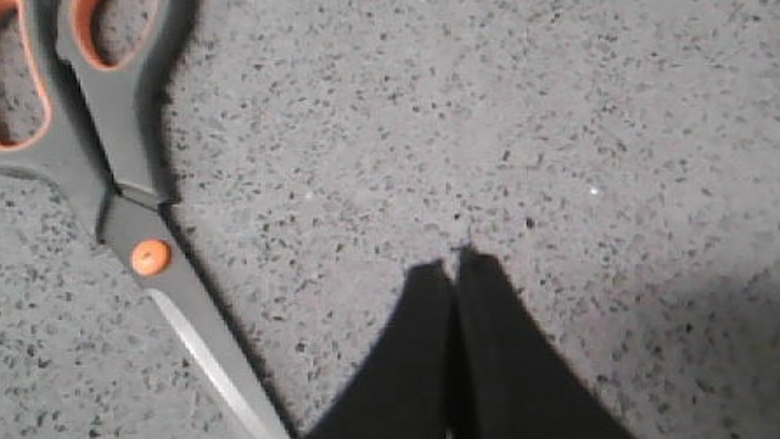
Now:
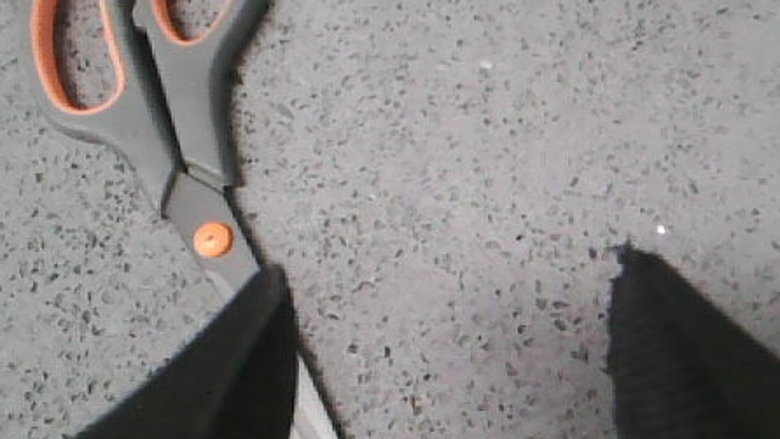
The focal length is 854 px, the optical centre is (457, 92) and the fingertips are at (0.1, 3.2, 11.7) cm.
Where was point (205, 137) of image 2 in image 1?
[135, 158]
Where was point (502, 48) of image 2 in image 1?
[425, 36]
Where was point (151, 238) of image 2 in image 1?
[91, 265]
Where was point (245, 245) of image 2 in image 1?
[184, 259]
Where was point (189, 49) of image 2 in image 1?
[114, 75]
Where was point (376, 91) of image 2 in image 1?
[305, 93]
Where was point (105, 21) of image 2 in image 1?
[29, 59]
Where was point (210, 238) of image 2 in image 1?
[147, 256]
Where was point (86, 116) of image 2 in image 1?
[16, 151]
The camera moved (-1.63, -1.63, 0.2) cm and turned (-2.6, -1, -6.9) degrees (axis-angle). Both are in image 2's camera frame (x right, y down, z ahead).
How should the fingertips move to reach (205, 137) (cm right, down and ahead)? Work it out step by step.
In image 1: (135, 158)
Lens distortion: small
With the camera's turn undone = (135, 158) rotated by (2.6, 1, 6.9) degrees = (149, 81)
Disparity in x = 149 − 205 = -56 px
Pixels from centre = 149 − 457 = -308 px
Depth = (focal length × move right − pixels from centre × move ahead) / disparity = (854 × (-1.63) − (-308) × 0.2) / (-56) = (-1392.02 − (-61.6)) / (-56) = -1330.42 / (-56) = 23.8 cm
Right of the camera = (x − centre x) × depth / focal length = (205 − 457) × 23.8 / 854 = -7.0 cm
Down from the camera = (y − centre y) × depth / focal length = (137 − 92) × 23.8 / 854 = 1.3 cm
From the fingertips = (right, down, depth) − fingertips = (-7.0, 1.3, 23.8) − (0.1, 3.2, 11.7) = (-7.1, -1.9, 12.1) cm
Between the fingers? no
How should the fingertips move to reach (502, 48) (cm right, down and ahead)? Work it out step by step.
In image 1: (425, 36)
Lens distortion: small
With the camera's turn undone = (425, 36) rotated by (2.6, 1, 6.9) degrees = (449, -5)
Disparity in x = 449 − 502 = -53 px
Pixels from centre = 449 − 457 = -8 px
Depth = (focal length × move right − pixels from centre × move ahead) / disparity = (854 × (-1.63) − (-8) × 0.2) / (-53) = (-1392.02 − (-1.6)) / (-53) = -1390.42 / (-53) = 26.2 cm
Right of the camera = (x − centre x) × depth / focal length = (502 − 457) × 26.2 / 854 = 1.4 cm
Down from the camera = (y − centre y) × depth / focal length = (48 − 92) × 26.2 / 854 = -1.3 cm
From the fingertips = (right, down, depth) − fingertips = (1.4, -1.3, 26.2) − (0.1, 3.2, 11.7) = (1.3, -4.5, 14.5) cm
Between the fingers? no
